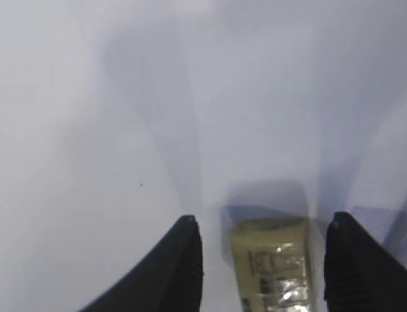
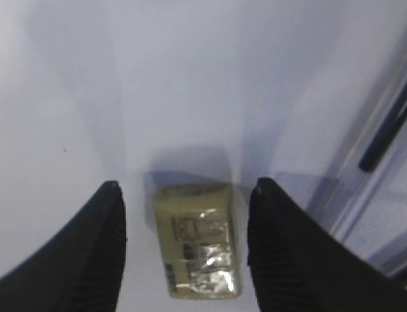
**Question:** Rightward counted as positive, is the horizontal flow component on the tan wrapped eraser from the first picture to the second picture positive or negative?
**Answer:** negative

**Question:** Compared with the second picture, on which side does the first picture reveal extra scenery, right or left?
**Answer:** left

